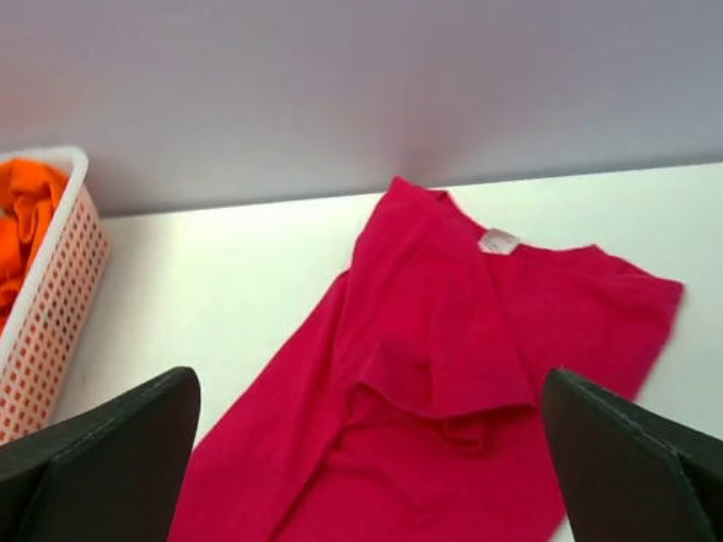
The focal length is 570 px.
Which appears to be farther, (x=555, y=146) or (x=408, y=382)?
(x=555, y=146)

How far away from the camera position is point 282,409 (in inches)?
16.81

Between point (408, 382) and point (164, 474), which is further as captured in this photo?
point (408, 382)

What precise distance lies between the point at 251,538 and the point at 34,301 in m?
0.254

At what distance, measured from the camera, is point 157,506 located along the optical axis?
0.121 meters

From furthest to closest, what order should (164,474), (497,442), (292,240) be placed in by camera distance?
1. (292,240)
2. (497,442)
3. (164,474)

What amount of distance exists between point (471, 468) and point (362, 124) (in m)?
0.291

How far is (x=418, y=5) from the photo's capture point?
39.3 cm

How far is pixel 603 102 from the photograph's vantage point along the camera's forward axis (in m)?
0.439

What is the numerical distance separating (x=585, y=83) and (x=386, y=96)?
0.151m

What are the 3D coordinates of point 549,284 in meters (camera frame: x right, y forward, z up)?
(0.142, 0.428, -0.010)

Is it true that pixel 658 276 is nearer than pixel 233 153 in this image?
Yes

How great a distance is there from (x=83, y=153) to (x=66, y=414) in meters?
0.231

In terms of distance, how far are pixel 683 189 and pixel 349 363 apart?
299mm

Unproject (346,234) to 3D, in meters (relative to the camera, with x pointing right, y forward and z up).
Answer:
(-0.014, 0.519, 0.032)

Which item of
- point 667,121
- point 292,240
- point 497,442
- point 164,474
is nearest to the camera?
point 164,474

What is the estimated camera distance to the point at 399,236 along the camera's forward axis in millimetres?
482

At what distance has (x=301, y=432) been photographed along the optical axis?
1.349 ft

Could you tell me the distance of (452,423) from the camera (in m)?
0.380

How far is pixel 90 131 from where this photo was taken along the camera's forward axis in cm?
54.5

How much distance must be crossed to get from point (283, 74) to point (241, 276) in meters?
0.178

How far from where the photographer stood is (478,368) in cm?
39.7

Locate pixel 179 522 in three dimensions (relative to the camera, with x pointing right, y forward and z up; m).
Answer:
(-0.130, 0.398, -0.179)
